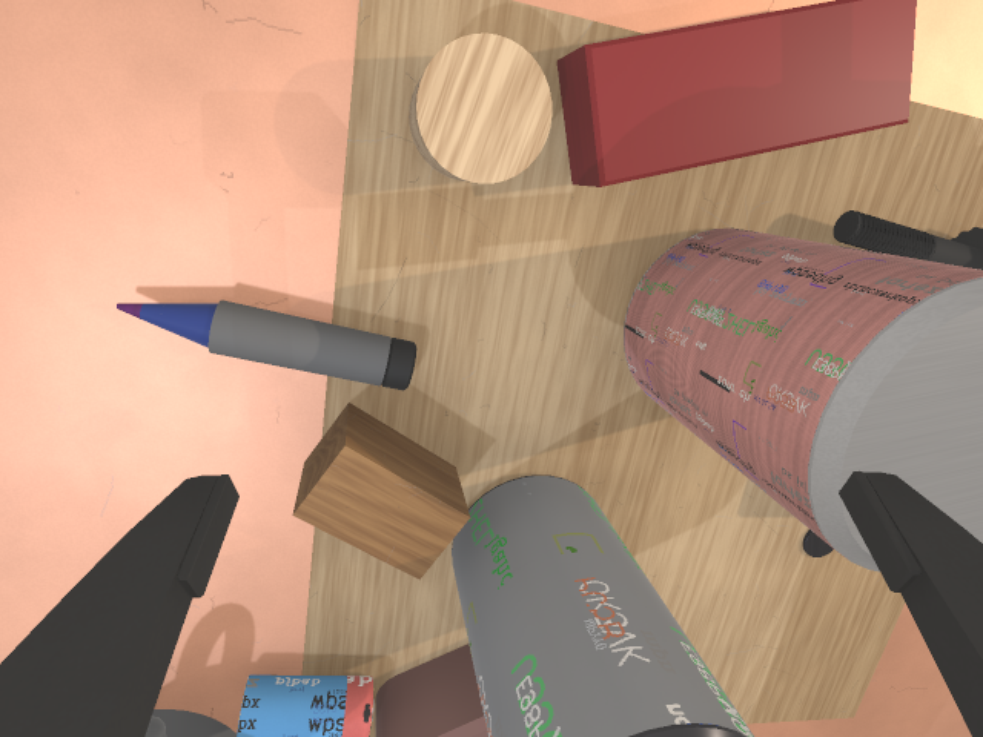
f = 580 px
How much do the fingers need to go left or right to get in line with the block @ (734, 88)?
Right by 65 millimeters.

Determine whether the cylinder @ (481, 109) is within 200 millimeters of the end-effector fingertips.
Yes.

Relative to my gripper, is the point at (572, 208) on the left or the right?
Right.

